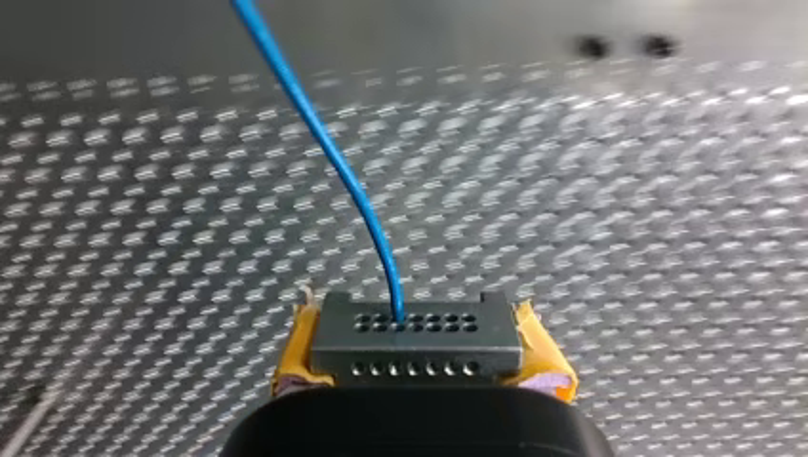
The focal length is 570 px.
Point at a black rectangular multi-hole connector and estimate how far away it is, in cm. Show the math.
Position in the image: (452, 345)
Edges: (315, 337), (519, 337)
Size in the image = 519 - 315 = 204 px
Real size ≈ 4.4 cm
Depth = focal length · real size / size in the image = 570 · 4.4 / 204 = 12.3 cm
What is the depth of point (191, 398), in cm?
38.4
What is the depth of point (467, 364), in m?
0.12
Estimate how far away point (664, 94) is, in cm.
27.4
